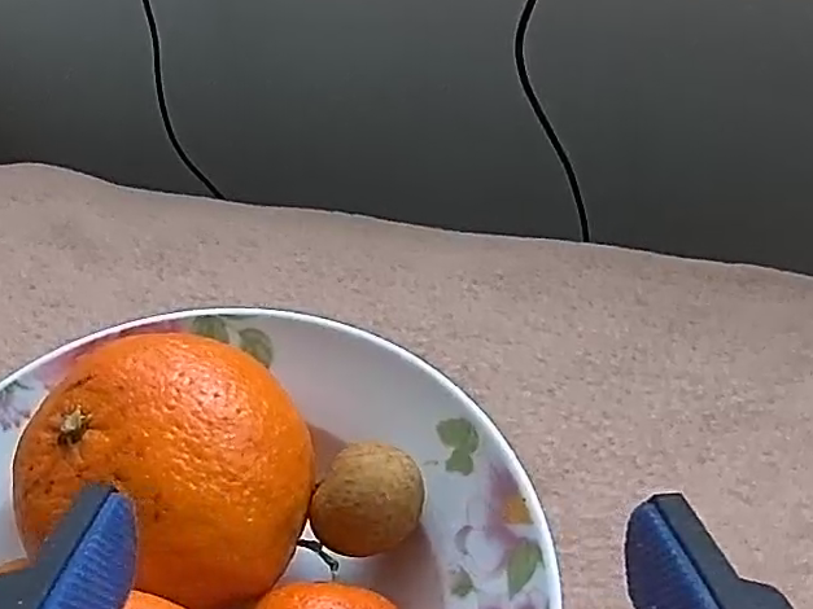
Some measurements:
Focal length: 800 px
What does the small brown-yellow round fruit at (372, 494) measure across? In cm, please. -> I'd estimate 2.3 centimetres.
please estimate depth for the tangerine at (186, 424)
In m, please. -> 0.161 metres.
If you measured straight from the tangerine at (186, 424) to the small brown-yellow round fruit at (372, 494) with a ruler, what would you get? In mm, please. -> roughly 44 millimetres
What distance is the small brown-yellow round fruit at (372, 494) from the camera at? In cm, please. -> 17.3 centimetres, roughly.
